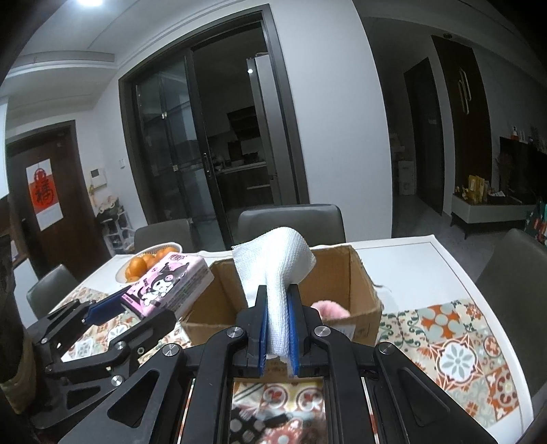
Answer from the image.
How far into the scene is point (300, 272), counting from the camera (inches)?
4.9
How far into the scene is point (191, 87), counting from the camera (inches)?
50.0
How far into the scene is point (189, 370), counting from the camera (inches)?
2.4
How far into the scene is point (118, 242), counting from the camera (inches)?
68.3
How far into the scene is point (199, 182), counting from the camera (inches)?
65.2
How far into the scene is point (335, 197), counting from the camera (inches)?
53.7
